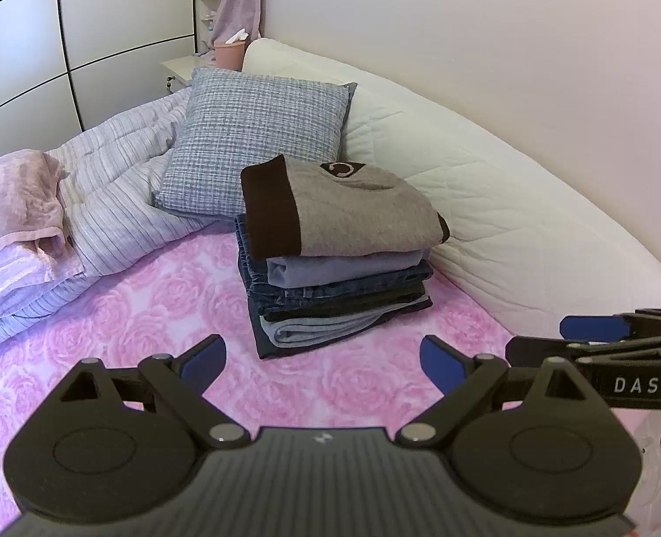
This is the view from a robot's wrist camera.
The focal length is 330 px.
| the pink rose-patterned bedspread seen at (157, 301) to the checked pillow seen at (262, 135) dist | 42.8 centimetres |
| distance point (317, 53) to the white headboard cushion seen at (499, 209) | 89.4 centimetres |
| point (529, 231) distance from viewpoint | 56.2 centimetres |
| measured depth of the checked pillow seen at (262, 135) | 67.6 centimetres |
| the pink rose-patterned bedspread seen at (157, 301) depth from viewpoint | 62.0 centimetres |
| far object point (531, 191) vs point (317, 8) | point (317, 8) |
